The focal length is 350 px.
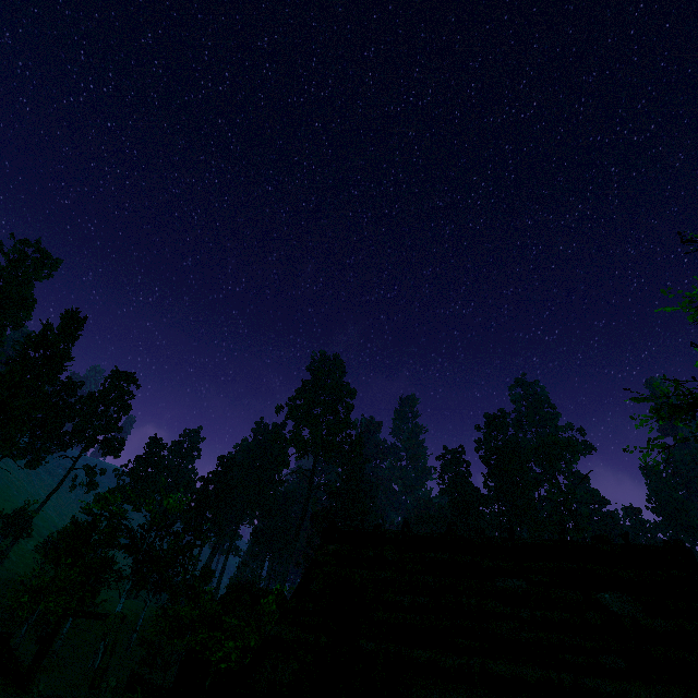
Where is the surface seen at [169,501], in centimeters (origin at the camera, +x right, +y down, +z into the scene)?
(-1798, 1524, 3497)

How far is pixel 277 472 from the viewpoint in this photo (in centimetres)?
7088

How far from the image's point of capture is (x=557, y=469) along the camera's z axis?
70500 mm

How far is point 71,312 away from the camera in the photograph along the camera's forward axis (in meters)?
54.4

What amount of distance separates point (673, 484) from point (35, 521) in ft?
419

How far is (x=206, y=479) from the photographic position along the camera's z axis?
2441 inches

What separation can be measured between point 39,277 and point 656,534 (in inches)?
5116

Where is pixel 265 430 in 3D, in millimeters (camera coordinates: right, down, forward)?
(-18438, 17956, 77125)

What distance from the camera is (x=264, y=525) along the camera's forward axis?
2739 inches

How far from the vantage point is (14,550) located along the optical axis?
54.4 metres

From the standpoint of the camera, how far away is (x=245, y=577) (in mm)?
78500

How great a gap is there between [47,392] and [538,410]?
88.6 metres

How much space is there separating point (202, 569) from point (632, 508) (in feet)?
295

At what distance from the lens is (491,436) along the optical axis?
7062 cm

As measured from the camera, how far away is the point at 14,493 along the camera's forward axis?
74625 millimetres

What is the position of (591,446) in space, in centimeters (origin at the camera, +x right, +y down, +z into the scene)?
(4828, 1942, 6944)

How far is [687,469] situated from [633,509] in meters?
15.9
